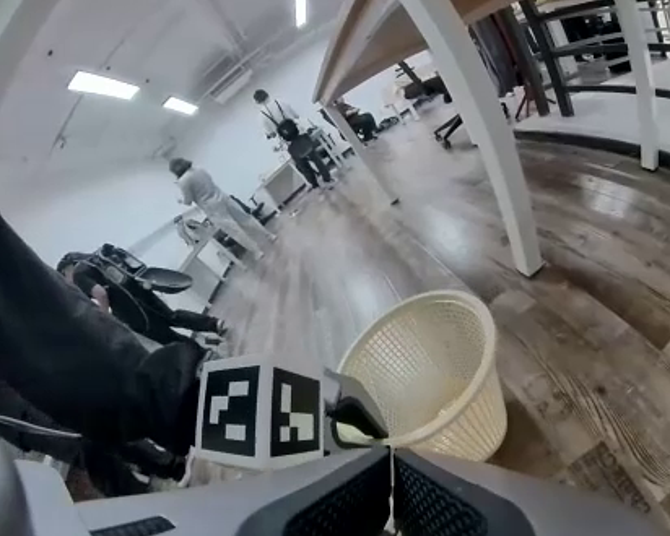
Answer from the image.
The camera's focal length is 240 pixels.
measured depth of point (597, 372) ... 26.5 cm
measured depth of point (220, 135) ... 508.1 cm
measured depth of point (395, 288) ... 91.0 cm
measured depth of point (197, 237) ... 351.3 cm
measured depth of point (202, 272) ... 426.1 cm
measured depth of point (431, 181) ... 147.3 cm
